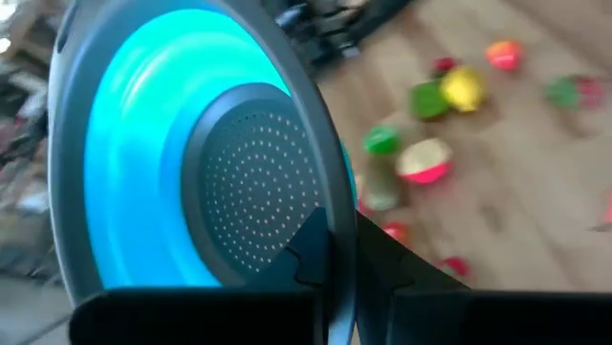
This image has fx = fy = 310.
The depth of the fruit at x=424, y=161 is 368 millimetres.
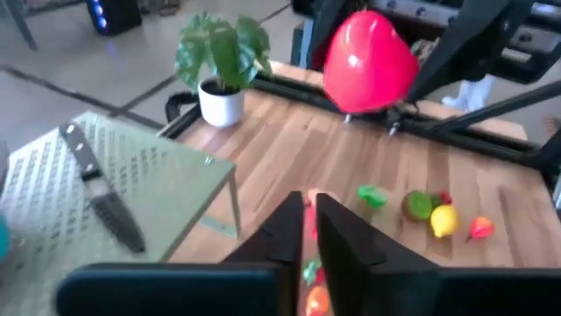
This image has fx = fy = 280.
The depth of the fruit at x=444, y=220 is 447 millimetres.
